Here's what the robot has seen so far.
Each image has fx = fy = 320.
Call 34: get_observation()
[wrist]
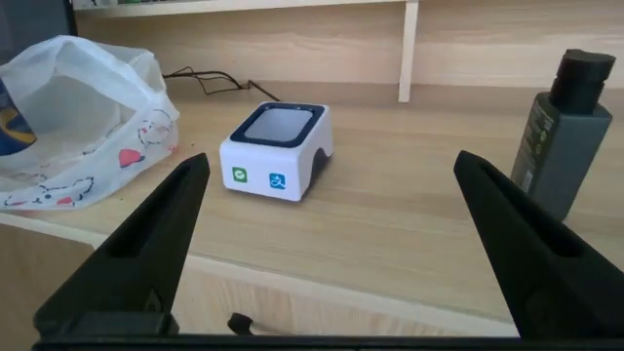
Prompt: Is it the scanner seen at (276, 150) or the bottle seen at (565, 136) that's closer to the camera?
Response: the bottle

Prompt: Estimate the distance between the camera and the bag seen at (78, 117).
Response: 52.5 cm

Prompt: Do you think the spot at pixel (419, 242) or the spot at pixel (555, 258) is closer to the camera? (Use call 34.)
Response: the spot at pixel (555, 258)

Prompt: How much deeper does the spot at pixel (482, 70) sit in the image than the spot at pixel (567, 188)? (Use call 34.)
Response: 30.3 cm

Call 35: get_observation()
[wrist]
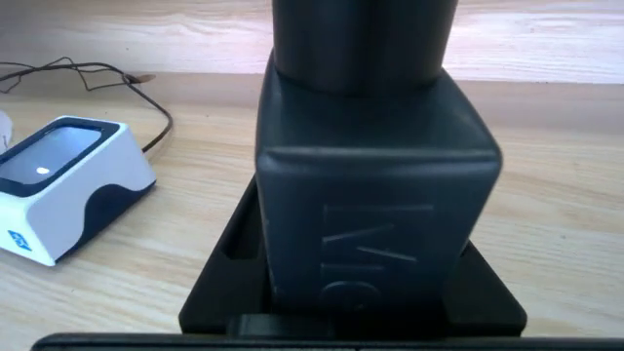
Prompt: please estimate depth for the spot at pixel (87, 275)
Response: 23.1 cm

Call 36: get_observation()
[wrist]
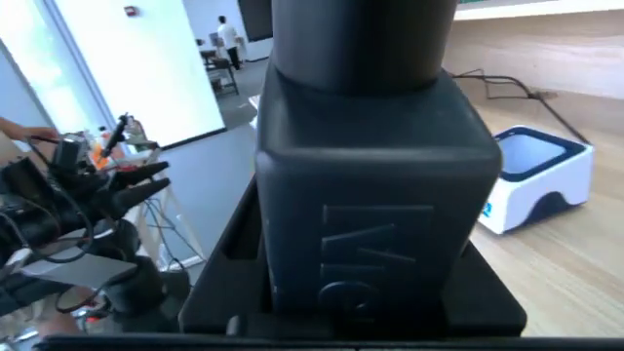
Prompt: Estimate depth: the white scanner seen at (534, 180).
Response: 29.4 cm

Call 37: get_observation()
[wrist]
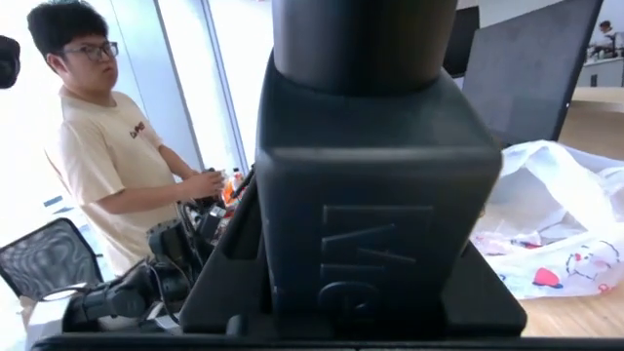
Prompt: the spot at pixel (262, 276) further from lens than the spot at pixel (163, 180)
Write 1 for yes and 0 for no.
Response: 0

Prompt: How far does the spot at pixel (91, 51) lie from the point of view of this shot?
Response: 94.6 cm

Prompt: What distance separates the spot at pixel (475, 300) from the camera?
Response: 7.0 cm

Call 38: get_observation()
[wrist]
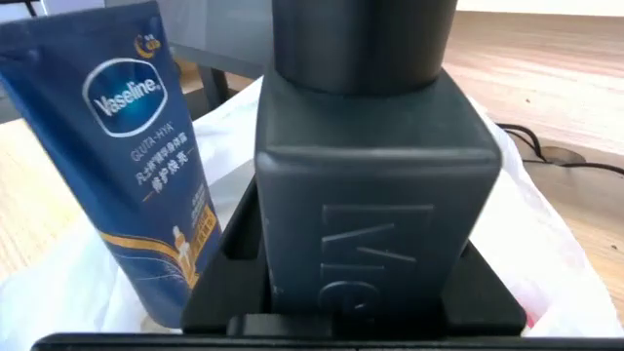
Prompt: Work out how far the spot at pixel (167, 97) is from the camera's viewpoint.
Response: 15.0 cm

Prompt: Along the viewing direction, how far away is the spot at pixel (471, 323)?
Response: 6.6 cm

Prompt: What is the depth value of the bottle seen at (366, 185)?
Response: 4.8 cm

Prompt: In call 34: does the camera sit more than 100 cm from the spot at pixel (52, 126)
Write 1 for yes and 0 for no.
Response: 0

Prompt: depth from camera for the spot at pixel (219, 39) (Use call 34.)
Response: 71.0 cm

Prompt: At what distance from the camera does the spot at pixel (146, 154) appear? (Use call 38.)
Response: 13.6 cm

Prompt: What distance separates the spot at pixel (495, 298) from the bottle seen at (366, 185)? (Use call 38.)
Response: 4.8 cm

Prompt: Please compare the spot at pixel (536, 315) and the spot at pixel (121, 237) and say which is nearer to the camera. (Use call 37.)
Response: the spot at pixel (536, 315)

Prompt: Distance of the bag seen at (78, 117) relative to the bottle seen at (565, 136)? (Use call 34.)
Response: 64.6 cm

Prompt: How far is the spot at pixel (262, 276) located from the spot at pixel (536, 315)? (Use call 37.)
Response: 44.2 cm

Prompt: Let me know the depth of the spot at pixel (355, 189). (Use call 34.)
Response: 35.2 cm

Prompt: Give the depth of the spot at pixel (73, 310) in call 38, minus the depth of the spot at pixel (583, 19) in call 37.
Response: -35.0 cm

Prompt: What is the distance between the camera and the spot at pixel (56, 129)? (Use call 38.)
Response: 10.4 cm

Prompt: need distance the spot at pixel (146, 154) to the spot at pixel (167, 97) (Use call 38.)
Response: 3.1 cm

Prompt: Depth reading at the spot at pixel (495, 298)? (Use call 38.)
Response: 7.1 cm

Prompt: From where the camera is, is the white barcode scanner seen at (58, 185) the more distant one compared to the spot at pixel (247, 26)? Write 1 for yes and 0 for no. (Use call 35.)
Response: 0

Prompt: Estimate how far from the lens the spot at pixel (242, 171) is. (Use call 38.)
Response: 22.3 cm

